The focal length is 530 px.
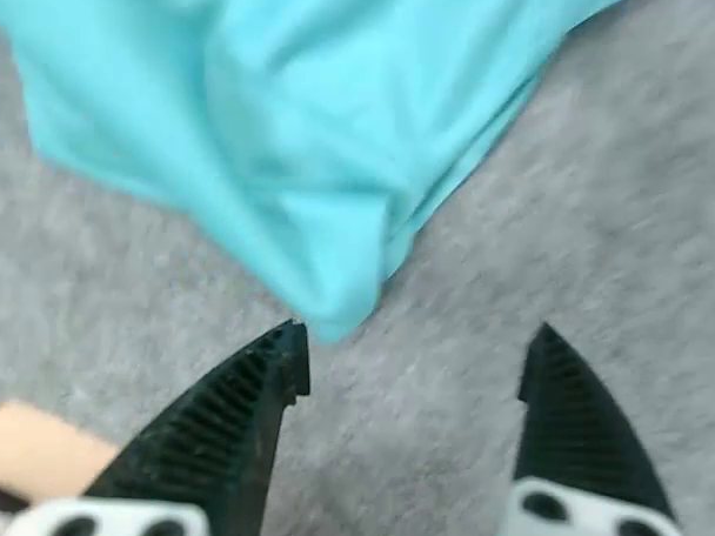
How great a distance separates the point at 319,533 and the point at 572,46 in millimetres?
198

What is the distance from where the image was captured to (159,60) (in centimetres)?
14.4

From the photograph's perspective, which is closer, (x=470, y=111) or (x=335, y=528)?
(x=470, y=111)

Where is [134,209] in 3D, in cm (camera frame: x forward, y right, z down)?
(16.7, -7.0, -1.8)

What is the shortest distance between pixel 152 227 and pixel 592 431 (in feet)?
0.450

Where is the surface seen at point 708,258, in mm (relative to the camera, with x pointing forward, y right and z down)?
(195, 127, -4)

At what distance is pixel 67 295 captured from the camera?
17.3cm

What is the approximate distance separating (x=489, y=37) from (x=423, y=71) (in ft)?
0.069

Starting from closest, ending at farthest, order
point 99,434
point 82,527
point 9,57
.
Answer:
point 82,527, point 9,57, point 99,434

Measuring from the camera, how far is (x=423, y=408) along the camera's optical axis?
0.661ft

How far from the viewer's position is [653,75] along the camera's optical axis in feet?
0.565

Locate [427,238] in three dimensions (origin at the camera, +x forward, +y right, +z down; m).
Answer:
(0.181, 0.024, -0.010)

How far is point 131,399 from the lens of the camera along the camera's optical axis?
18.6 centimetres

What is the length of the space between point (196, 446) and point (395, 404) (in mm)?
119

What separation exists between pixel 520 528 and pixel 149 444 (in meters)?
0.059

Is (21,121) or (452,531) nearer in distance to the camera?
(21,121)

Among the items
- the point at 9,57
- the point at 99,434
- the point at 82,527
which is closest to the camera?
the point at 82,527

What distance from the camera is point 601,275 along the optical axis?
0.193 metres

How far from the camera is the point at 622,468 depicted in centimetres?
8.3

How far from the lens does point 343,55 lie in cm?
16.0

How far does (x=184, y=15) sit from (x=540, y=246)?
13.3 centimetres

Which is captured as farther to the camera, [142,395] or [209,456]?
[142,395]

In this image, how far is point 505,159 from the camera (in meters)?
0.176
